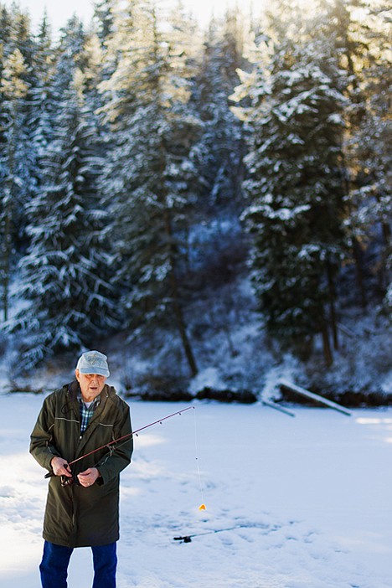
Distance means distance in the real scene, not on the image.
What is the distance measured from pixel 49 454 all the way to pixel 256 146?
1773 centimetres

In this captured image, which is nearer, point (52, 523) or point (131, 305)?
point (52, 523)

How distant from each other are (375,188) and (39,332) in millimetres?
16997

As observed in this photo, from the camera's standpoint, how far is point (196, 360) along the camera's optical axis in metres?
23.5

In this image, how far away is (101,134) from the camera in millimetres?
31766

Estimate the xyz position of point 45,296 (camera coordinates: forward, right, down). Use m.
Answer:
(24.69, -7.37, 0.10)

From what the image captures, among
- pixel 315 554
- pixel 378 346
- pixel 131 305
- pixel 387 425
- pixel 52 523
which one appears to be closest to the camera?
pixel 52 523

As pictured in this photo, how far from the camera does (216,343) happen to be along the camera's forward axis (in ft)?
78.9

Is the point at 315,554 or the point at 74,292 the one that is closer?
the point at 315,554

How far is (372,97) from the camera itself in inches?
658

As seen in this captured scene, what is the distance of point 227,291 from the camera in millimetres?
26688

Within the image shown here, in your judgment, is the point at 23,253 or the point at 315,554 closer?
the point at 315,554

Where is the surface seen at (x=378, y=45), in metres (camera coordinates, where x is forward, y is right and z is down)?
(16.89, 6.11, -8.33)

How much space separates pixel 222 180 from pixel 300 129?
18232 mm

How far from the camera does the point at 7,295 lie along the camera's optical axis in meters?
29.7

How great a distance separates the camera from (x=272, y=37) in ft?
61.5

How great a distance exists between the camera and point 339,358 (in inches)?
750

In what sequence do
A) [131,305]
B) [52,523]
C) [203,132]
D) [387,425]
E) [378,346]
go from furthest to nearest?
[203,132] → [131,305] → [378,346] → [387,425] → [52,523]

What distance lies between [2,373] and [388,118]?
68.2 feet

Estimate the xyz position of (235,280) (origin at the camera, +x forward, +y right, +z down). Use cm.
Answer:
(2722, 215, -75)

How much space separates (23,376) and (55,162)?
1090 cm

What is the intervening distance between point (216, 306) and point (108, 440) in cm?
2246

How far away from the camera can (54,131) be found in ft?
103
